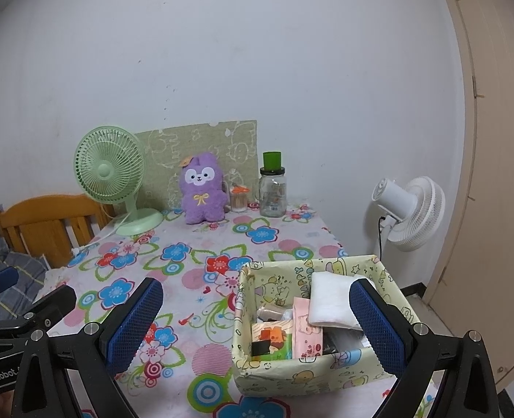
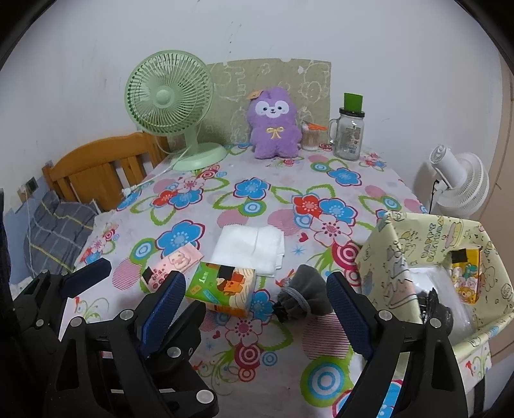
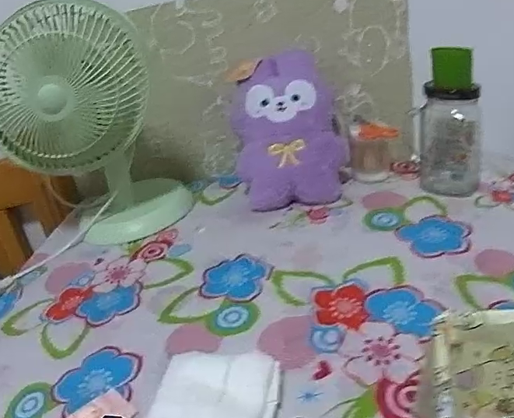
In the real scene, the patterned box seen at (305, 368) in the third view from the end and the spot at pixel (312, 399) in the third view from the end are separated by 0.095 metres, point to point.
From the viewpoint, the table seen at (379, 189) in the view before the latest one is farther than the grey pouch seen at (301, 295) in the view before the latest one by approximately 0.195 metres.
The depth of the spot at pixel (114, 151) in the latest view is 0.553 metres.
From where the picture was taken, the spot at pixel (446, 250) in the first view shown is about 0.920 metres away.
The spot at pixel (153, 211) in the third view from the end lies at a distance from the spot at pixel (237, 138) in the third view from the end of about 0.368 metres.
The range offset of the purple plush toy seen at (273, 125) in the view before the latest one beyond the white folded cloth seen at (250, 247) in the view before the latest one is 0.217 metres.
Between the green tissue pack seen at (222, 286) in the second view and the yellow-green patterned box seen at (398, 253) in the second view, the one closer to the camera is the yellow-green patterned box.
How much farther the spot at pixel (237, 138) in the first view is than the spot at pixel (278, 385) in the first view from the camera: 0.547 metres.
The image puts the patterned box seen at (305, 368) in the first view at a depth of 0.152 metres.
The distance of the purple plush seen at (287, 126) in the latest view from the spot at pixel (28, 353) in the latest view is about 0.397 metres.
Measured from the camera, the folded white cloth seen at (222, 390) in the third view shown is 0.316 metres away.
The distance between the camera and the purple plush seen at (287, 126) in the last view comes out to 0.594 metres.
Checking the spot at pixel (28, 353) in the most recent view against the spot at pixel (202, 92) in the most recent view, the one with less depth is the spot at pixel (28, 353) in the most recent view.
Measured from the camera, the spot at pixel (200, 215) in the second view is 0.345 metres away.
